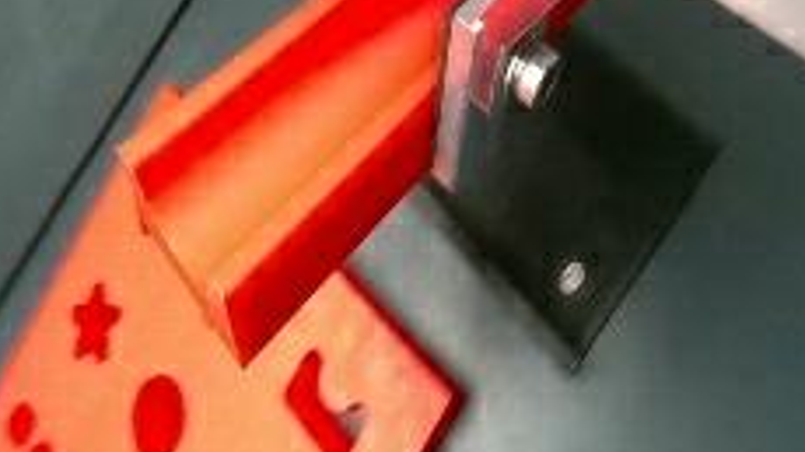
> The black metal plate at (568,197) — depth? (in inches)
12 inches
